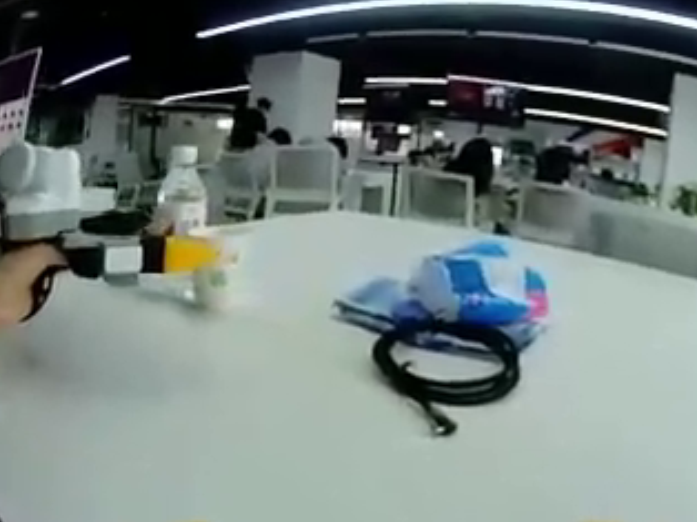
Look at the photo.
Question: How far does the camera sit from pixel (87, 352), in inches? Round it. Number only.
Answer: 15

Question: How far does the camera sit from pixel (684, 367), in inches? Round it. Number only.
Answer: 17

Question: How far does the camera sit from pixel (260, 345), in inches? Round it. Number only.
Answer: 17

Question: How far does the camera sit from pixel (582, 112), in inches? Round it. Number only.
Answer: 197

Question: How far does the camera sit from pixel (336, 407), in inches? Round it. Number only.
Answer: 13

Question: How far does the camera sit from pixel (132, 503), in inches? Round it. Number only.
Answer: 8

